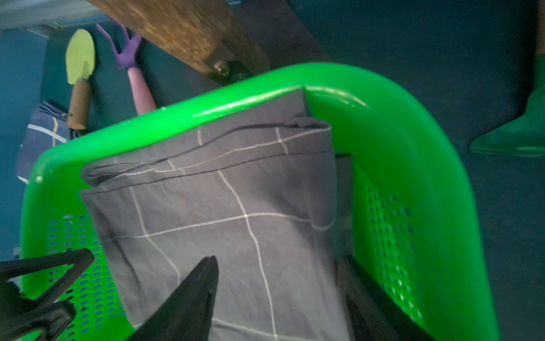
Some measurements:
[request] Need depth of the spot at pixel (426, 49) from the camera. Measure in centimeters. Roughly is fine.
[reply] The scene depth at the spot at pixel (426, 49) is 15 cm.
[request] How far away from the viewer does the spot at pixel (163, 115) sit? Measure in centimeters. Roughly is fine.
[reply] The range from the camera to the spot at pixel (163, 115) is 12 cm.
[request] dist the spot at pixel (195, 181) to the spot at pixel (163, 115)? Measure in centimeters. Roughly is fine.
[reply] A straight line from the spot at pixel (195, 181) to the spot at pixel (163, 115) would be 5 cm long.
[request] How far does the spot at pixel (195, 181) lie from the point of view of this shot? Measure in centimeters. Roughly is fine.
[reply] The depth of the spot at pixel (195, 181) is 14 cm.
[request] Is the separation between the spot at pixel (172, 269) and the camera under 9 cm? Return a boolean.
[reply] false
